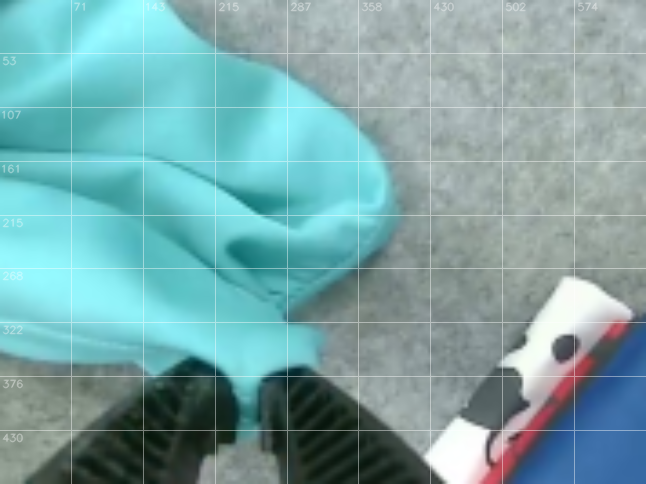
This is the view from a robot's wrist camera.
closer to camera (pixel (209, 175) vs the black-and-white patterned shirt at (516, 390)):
Pixel (209, 175)
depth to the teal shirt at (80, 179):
18.3 cm
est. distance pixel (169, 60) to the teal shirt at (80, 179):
4.0 cm
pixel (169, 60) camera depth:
18.4 cm
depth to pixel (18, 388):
21.1 cm
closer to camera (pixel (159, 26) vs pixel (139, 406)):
Pixel (139, 406)
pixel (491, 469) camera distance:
22.0 cm
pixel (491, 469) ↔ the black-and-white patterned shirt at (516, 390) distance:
2.7 cm
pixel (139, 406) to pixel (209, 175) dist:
9.6 cm
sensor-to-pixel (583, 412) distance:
19.3 cm
